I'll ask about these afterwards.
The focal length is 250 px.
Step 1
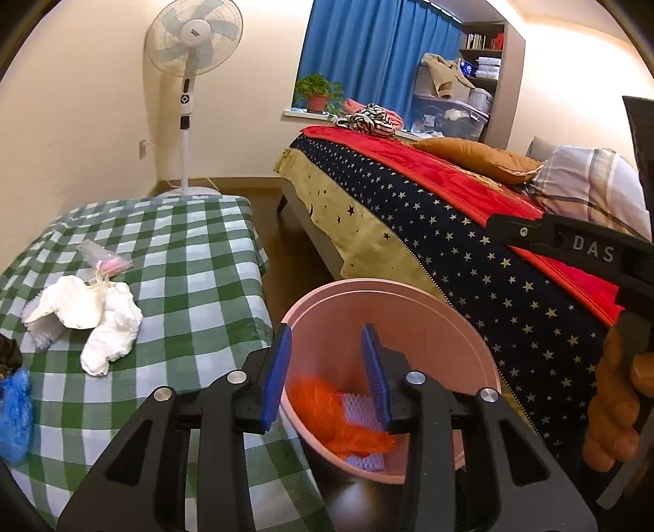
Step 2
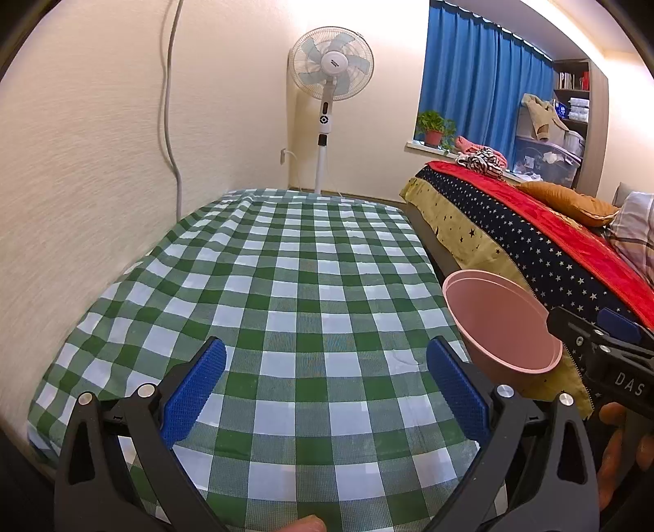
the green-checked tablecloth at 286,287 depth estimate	324 millimetres
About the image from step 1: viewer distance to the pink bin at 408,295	329 millimetres
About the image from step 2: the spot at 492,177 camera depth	896 millimetres
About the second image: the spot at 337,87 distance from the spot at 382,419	1411 millimetres
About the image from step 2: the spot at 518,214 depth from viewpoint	454 millimetres
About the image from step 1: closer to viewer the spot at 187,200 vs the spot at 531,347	the spot at 531,347
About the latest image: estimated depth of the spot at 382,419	178 millimetres
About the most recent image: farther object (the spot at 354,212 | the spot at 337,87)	the spot at 337,87
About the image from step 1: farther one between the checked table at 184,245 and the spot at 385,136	the spot at 385,136
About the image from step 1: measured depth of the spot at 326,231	661 millimetres
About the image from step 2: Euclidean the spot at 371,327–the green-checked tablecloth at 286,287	121 millimetres
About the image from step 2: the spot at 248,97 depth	630 millimetres
